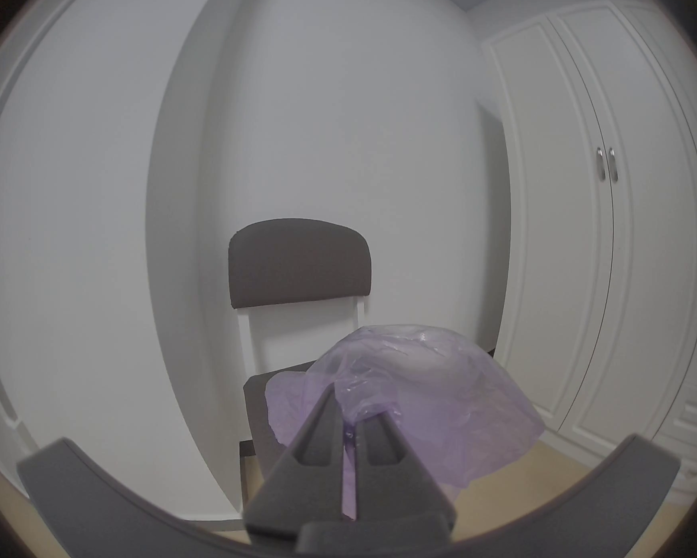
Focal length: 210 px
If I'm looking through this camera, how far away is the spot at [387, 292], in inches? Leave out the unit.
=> 28.2
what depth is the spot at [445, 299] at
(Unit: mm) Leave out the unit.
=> 865
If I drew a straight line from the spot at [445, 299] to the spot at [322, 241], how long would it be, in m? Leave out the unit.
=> 0.632
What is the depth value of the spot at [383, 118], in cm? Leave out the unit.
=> 61.2
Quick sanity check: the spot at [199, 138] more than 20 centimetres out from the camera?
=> yes
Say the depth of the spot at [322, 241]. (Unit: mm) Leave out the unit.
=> 520
